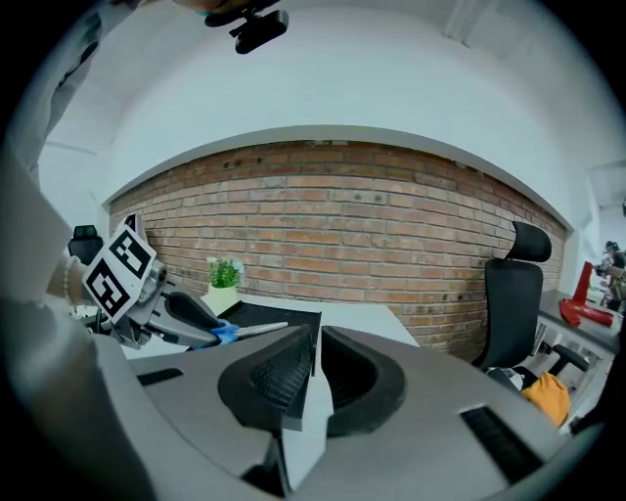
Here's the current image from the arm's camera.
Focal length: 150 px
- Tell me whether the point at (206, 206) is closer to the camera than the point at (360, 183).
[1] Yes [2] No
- 2
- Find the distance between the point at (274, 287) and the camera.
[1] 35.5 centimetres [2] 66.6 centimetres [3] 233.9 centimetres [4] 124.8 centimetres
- 2
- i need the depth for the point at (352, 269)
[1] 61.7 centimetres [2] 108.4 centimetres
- 1
